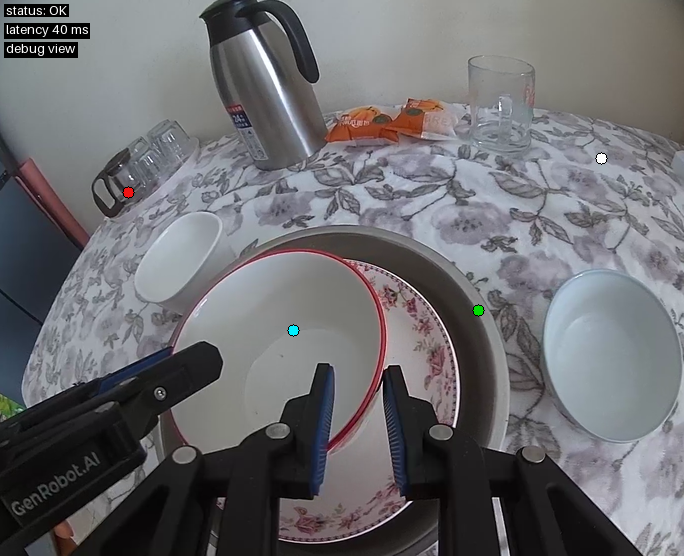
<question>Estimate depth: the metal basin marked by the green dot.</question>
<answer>around 16.2 centimetres</answer>
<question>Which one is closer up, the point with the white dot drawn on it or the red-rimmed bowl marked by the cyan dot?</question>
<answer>the red-rimmed bowl marked by the cyan dot</answer>
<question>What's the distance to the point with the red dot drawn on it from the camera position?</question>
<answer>around 54.3 centimetres</answer>
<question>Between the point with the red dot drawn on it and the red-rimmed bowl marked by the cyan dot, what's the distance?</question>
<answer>around 60.9 centimetres</answer>
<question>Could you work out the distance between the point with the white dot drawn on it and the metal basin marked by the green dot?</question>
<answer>around 34.3 centimetres</answer>
